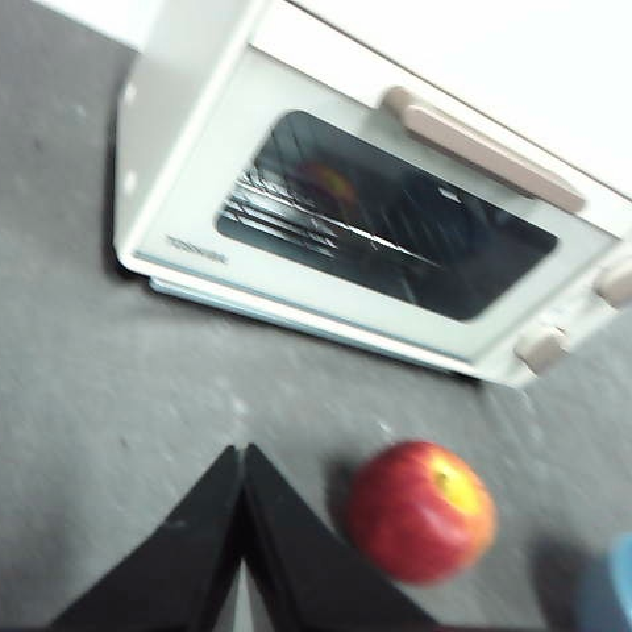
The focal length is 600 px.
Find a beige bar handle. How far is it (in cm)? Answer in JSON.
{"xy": [433, 125], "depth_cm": 29.2}
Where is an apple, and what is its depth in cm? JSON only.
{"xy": [421, 512], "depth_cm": 30.5}
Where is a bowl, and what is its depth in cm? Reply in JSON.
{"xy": [615, 602], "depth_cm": 34.6}
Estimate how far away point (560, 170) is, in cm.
35.7
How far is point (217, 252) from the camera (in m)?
0.370
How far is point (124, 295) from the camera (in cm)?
38.8
